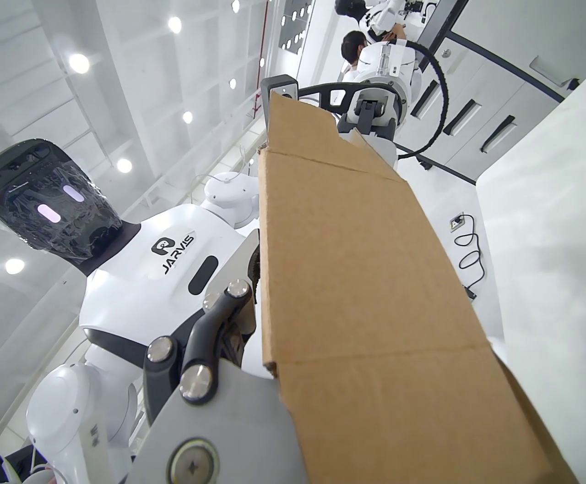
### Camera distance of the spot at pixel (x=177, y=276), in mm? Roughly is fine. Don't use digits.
Three hundred twenty-eight millimetres

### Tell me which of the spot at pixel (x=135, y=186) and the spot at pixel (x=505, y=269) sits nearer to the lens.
The spot at pixel (x=505, y=269)

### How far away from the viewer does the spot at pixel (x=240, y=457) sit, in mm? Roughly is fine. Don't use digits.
Forty-six millimetres

